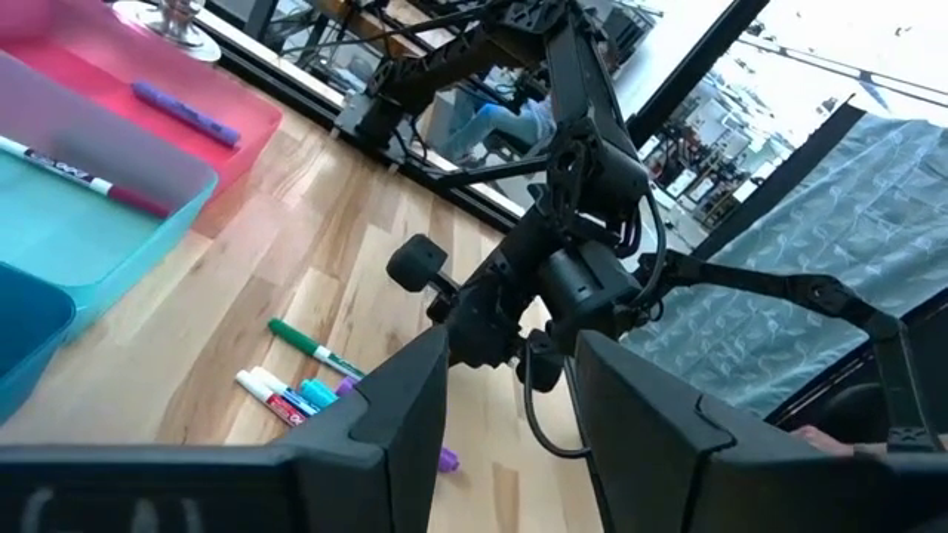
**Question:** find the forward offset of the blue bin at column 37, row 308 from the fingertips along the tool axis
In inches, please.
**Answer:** 5.5 inches.

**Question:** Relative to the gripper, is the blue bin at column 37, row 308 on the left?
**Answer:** Yes.

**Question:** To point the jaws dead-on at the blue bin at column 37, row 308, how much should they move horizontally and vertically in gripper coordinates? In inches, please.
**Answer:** 9.9 inches to the left; 2.1 inches down.

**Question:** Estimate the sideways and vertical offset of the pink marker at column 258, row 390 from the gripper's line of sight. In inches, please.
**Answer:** 6.9 inches to the left; 5.9 inches down.

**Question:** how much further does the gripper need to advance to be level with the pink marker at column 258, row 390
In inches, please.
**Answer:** 8.2 inches.

